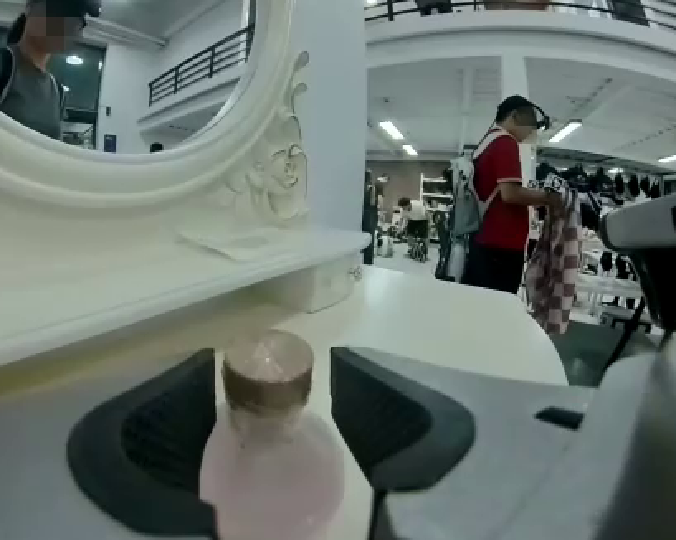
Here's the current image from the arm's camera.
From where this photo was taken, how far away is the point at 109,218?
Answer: Around 15.6 cm.
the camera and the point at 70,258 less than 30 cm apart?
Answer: Yes.
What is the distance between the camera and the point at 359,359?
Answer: Around 8.9 cm.
